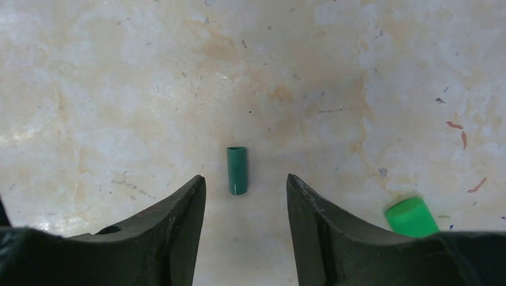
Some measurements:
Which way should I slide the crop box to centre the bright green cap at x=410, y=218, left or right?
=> Right
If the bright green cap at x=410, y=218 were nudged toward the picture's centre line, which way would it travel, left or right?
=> Left
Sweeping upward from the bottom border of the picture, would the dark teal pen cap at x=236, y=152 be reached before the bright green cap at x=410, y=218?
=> No
